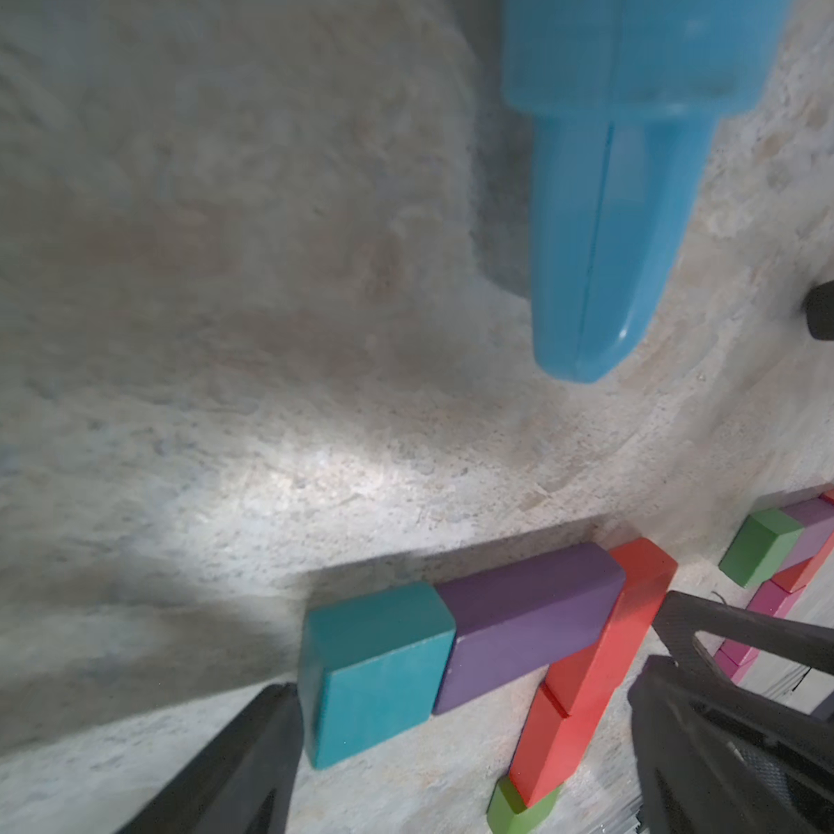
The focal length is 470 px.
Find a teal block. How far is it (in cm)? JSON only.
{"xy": [378, 640], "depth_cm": 9.2}
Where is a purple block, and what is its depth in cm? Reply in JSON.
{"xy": [531, 609], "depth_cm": 11.4}
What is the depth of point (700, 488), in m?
0.170
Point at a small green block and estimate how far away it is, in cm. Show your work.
Location: (768, 533)
Edges: (738, 584), (782, 512)
Apparent span = sqrt((782 - 738)^2 + (584 - 512)^2) = 84 px
True span: about 3.7 cm
Distance = focal length * true span / apparent span = 470 * 3.7 / 84 = 20.7 cm
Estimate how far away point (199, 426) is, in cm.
6.6
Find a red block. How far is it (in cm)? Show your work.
Location: (582, 678)
Edges: (566, 712), (654, 545)
Apparent span = sqrt((654 - 566)^2 + (712 - 545)^2) = 189 px
True span: about 6.4 cm
Distance = focal length * true span / apparent span = 470 * 6.4 / 189 = 15.9 cm
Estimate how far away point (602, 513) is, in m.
0.140
